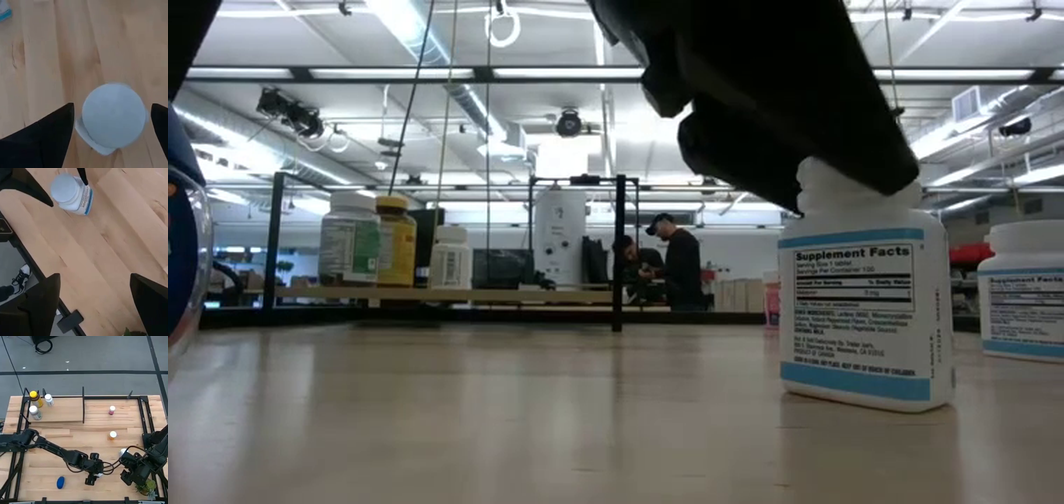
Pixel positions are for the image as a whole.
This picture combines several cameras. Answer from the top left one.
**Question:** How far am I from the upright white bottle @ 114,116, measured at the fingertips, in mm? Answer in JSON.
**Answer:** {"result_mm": 22}

